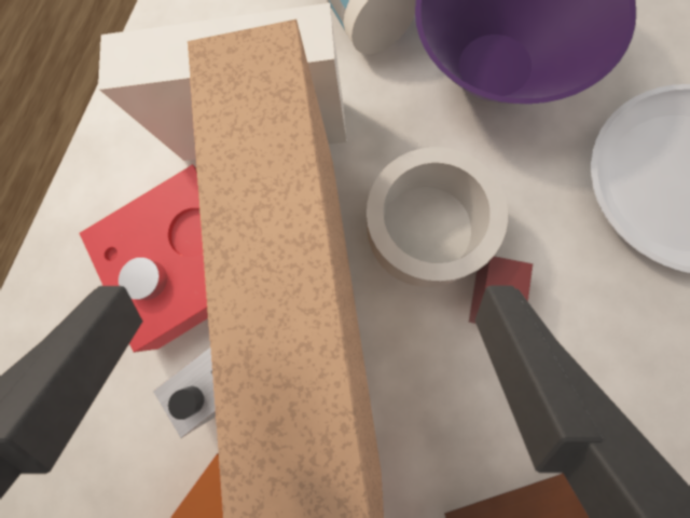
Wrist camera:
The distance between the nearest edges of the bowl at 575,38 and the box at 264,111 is 0.09 m.
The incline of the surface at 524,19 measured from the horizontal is 53 degrees.
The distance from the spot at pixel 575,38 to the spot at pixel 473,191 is 0.16 m.
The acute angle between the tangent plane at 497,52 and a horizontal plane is 0 degrees.
